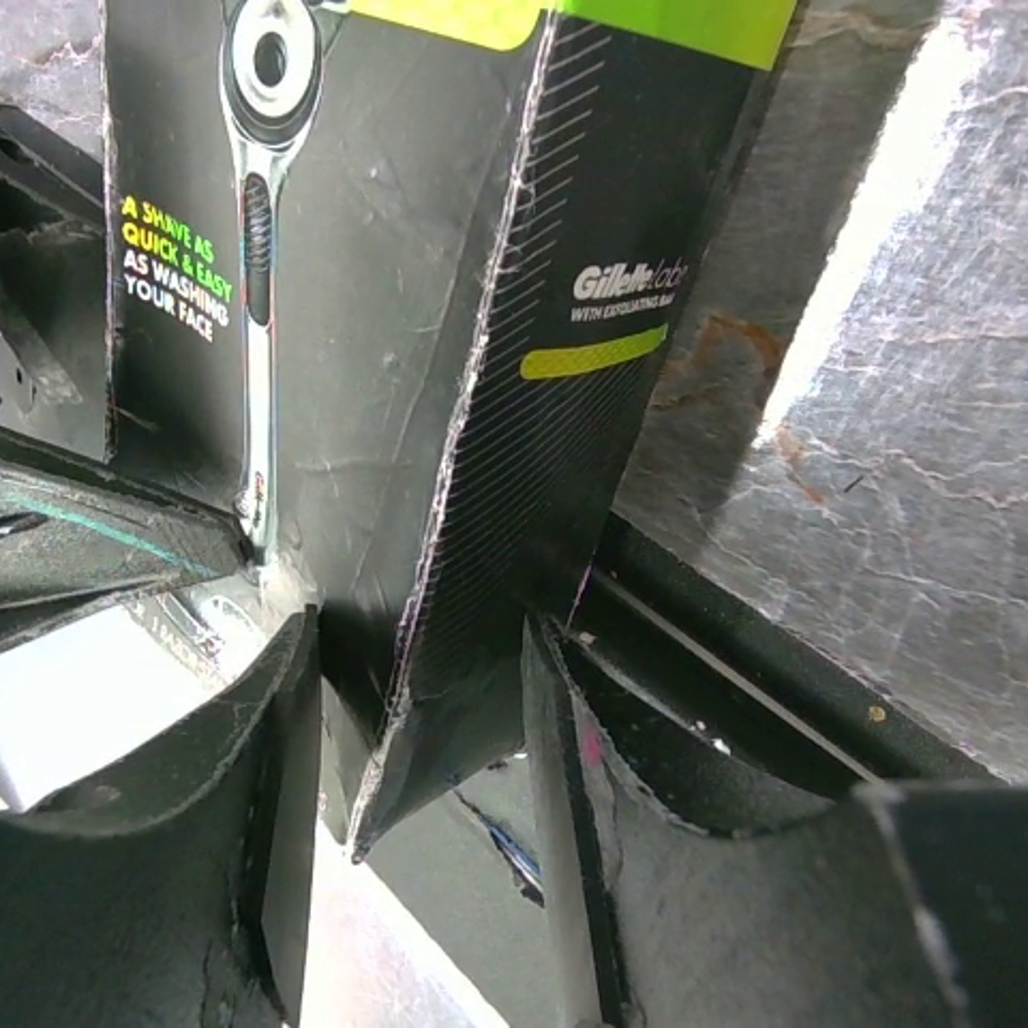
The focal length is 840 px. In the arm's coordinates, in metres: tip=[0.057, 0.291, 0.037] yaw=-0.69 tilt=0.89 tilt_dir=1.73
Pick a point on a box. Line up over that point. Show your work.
Box: at (429, 208)
Spot straight below the gripper: (431, 632)
Gap right in the picture ≈ 0.020 m
Gap up in the picture ≈ 0.071 m
Picture right, in the arm's axes = (cos(yaw), sin(yaw)) = (cos(-0.69), sin(-0.69)) = (0.771, -0.637)
Picture up, in the arm's axes = (-sin(yaw), cos(yaw)) = (0.637, 0.771)
Move = gap right × picture right + gap up × picture up = 0.020 × (0.771, -0.637) + 0.071 × (0.637, 0.771) = (0.061, 0.042) m
Goal = tip + move = (0.057, 0.291) + (0.061, 0.042) = (0.118, 0.333) m
Distance to move = √(0.061² + 0.042²) = 0.074 m
Lined up to begin with (within 0.02 m)? 0.074 ≥ 0.02, so no
